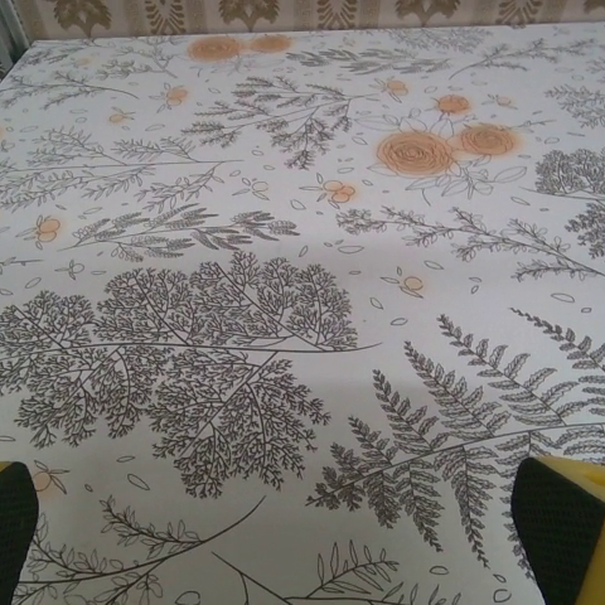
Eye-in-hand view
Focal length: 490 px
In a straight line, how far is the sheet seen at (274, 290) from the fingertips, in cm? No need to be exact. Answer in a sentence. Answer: The sheet seen at (274, 290) sits 12 centimeters from the gripper's fingertips.
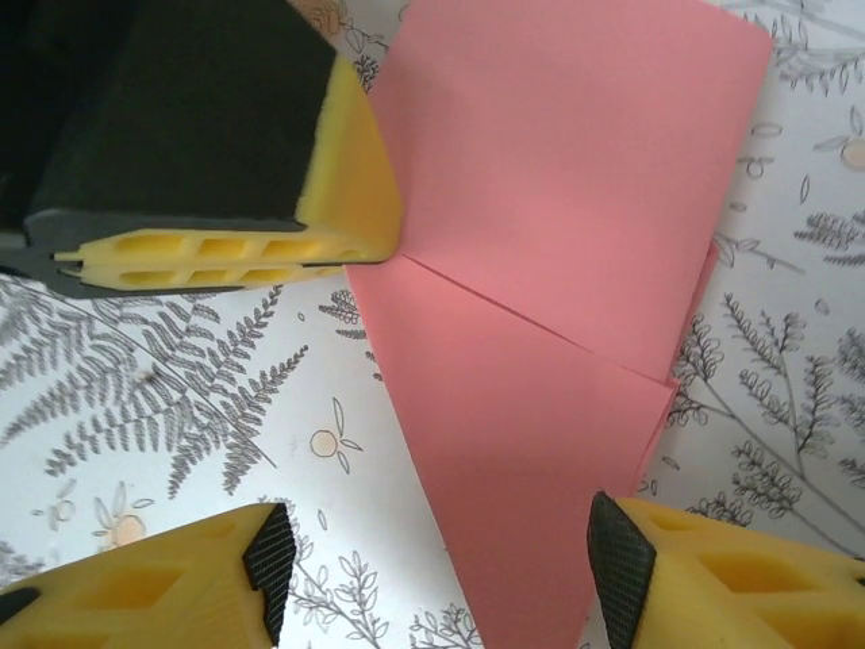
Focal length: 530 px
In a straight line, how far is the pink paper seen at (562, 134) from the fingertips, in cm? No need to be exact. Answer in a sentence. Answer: The pink paper seen at (562, 134) sits 11 centimeters from the gripper's fingertips.
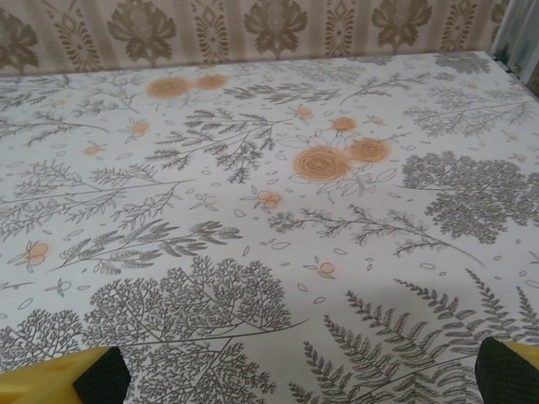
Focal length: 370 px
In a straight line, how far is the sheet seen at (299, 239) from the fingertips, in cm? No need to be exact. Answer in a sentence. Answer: The sheet seen at (299, 239) sits 14 centimeters from the gripper's fingertips.
